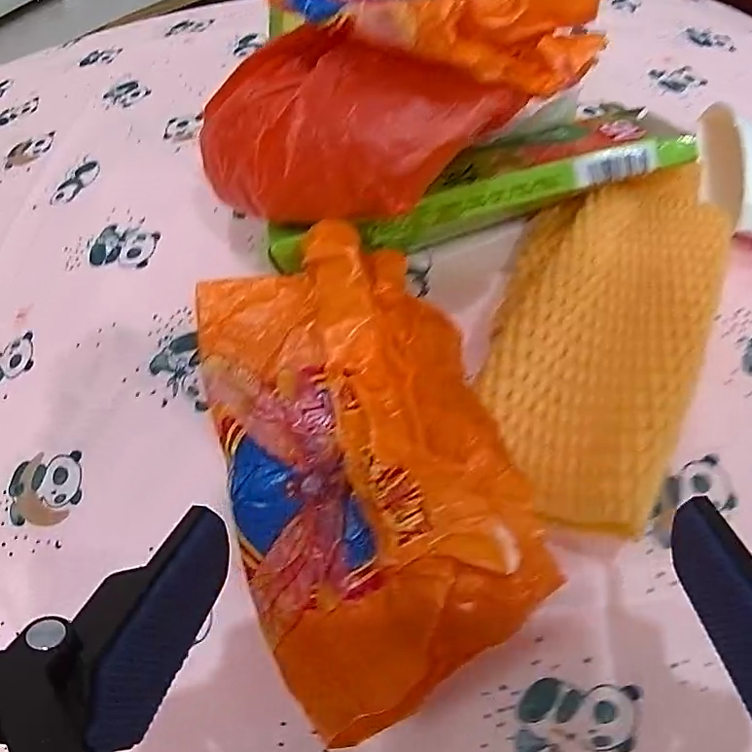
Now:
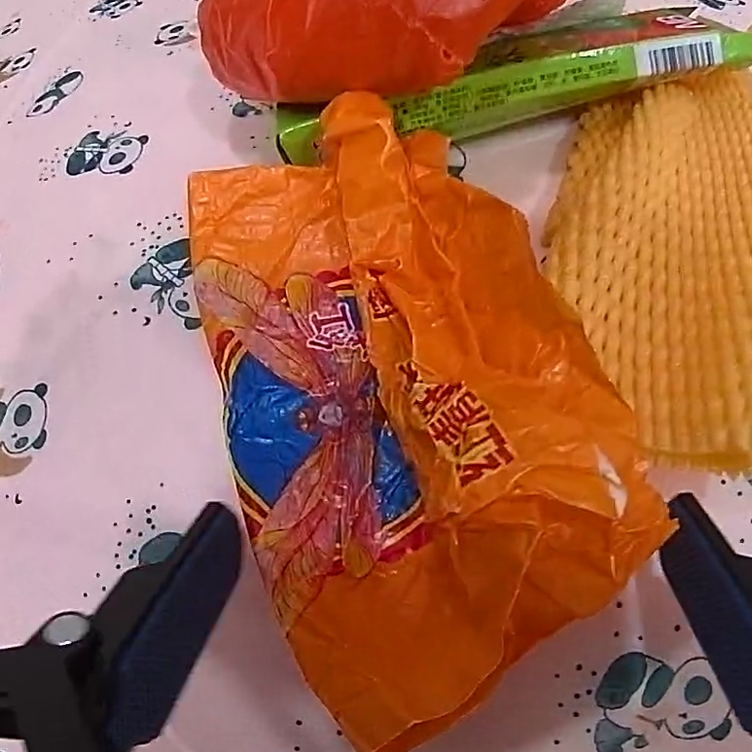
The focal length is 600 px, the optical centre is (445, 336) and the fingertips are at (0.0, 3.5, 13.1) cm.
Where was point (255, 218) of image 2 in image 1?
[251, 321]
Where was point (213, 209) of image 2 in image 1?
[217, 312]
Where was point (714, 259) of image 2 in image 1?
[627, 357]
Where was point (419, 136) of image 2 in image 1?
[384, 254]
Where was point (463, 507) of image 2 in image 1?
[398, 561]
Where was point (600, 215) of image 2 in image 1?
[534, 320]
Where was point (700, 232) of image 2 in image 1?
[620, 332]
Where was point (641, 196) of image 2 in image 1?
[570, 302]
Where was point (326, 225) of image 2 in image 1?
[309, 328]
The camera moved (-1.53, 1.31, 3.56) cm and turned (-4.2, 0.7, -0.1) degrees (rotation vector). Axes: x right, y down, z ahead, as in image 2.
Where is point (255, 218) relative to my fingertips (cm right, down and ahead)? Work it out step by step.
Same point in image 1: (251, 321)
Lens distortion: too large to triangulate
Estimated depth ≈ 15.0 cm
Right of the camera ≈ -5.0 cm
Down from the camera ≈ -3.1 cm
From the fingertips = (right, down, depth) − fingertips = (-5.0, -3.1, 15.0) − (0.0, 3.5, 13.1) = (-5.0, -6.6, 1.9) cm
Would the fingertips close on that exact spot? no
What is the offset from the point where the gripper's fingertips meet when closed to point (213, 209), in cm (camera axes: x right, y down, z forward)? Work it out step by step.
Same point in image 1: (217, 312)
Lens distortion: too large to triangulate
Estimated depth ≈ 15.3 cm
Right of the camera ≈ -6.3 cm
Down from the camera ≈ -3.5 cm
From the fingertips = (right, down, depth) − fingertips = (-6.3, -3.5, 15.3) − (0.0, 3.5, 13.1) = (-6.3, -7.0, 2.2) cm
Would the fingertips close on that exact spot? no
